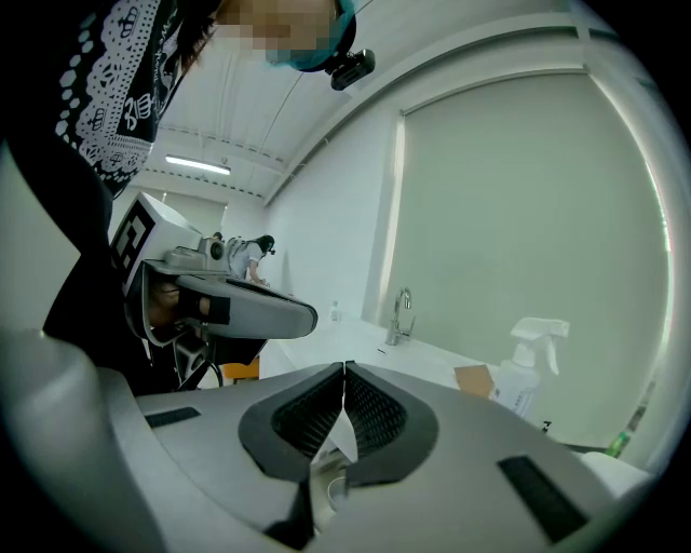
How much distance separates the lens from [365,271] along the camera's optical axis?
96.1cm

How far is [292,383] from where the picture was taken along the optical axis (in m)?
0.074

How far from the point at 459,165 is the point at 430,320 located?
879mm

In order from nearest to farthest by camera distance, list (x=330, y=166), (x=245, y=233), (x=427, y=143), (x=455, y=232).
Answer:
(x=455, y=232), (x=427, y=143), (x=330, y=166), (x=245, y=233)

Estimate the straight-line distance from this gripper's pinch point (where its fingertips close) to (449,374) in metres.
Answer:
0.563

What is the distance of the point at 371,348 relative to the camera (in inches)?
26.97

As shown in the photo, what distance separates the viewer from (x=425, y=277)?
2.675 ft

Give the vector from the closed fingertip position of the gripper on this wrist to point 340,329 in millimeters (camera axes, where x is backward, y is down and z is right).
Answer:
(-785, 229, -28)

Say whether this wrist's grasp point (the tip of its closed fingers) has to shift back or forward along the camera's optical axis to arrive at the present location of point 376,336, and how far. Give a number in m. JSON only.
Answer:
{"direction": "forward", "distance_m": 0.675}

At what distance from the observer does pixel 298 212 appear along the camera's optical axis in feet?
6.090

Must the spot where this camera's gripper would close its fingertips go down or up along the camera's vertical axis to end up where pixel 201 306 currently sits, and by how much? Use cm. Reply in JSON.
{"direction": "up", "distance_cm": 3.2}

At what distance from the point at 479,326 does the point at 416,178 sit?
92.9cm

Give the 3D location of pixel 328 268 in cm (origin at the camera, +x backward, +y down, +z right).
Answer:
(-124.0, -9.3, -14.0)

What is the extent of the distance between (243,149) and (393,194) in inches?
103.23

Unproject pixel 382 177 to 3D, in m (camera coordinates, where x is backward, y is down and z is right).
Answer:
(-0.964, -0.692, 0.242)

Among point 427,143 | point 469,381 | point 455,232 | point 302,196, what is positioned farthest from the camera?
point 302,196

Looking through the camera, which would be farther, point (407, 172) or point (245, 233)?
point (245, 233)

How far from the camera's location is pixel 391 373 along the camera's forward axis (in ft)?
0.295

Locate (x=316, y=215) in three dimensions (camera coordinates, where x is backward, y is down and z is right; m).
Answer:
(-1.494, -0.635, -0.292)

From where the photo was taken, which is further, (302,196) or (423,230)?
(302,196)

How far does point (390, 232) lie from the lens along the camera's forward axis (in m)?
1.018

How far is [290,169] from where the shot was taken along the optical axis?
2.196 m

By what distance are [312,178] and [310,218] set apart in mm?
597

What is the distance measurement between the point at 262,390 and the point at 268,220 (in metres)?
3.586

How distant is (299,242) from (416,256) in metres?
1.263

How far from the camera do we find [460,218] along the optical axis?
2.266 feet

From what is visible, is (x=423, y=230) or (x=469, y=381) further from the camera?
(x=423, y=230)
